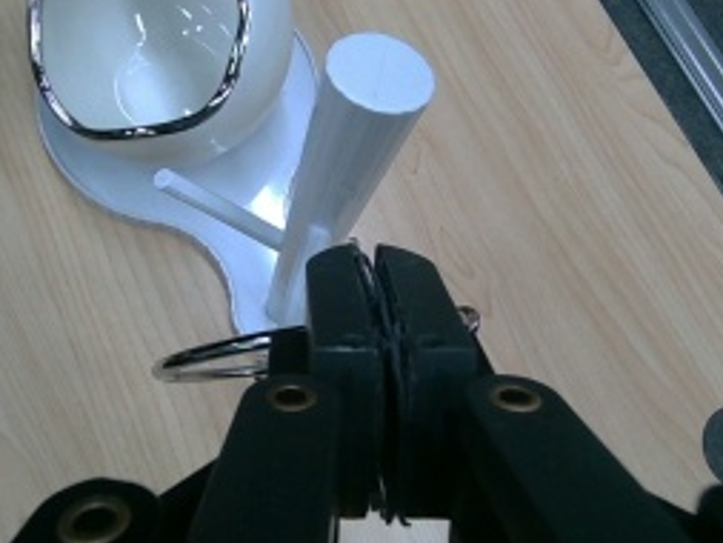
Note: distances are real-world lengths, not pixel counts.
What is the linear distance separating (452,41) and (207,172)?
0.190 meters

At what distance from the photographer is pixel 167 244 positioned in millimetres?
352

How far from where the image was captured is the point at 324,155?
12.5 cm

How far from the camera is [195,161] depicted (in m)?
0.319

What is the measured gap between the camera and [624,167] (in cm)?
41.9

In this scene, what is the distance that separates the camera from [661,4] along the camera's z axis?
1208 millimetres

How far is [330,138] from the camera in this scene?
0.119 meters

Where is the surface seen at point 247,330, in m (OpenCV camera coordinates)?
(-0.063, 0.032, 0.336)

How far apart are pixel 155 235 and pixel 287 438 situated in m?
0.309

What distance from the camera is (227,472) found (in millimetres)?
60

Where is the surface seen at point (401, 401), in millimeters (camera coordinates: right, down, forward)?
(5, 17, 83)

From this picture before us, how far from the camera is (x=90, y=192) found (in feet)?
1.102

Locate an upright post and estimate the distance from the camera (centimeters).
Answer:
(355, 158), 12.2 centimeters

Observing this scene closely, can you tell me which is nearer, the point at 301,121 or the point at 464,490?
the point at 464,490

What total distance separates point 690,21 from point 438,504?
137.5cm

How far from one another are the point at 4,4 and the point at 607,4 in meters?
1.121

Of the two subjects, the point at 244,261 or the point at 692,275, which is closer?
the point at 244,261

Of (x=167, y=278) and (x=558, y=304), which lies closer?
(x=167, y=278)
